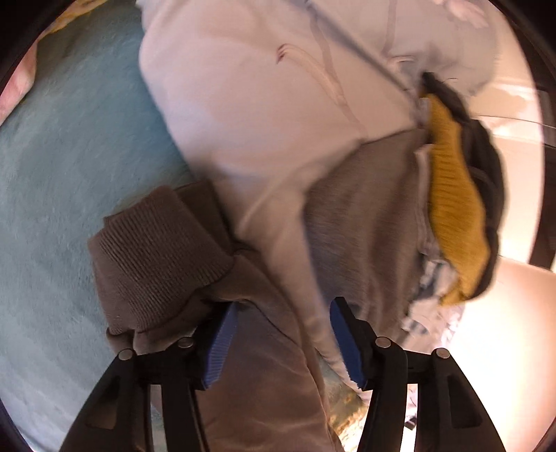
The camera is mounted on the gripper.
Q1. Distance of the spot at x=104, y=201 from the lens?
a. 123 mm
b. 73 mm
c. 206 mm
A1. a

